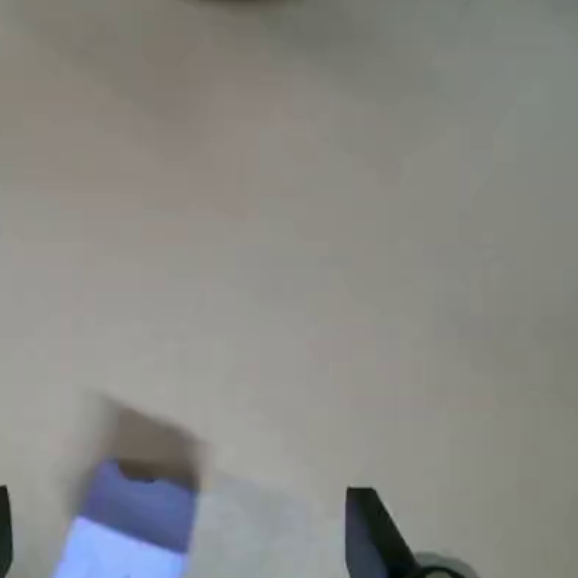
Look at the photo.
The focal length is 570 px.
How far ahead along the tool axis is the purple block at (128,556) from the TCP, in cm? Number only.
12.0
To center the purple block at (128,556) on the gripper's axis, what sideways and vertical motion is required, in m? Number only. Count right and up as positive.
-0.036, -0.093
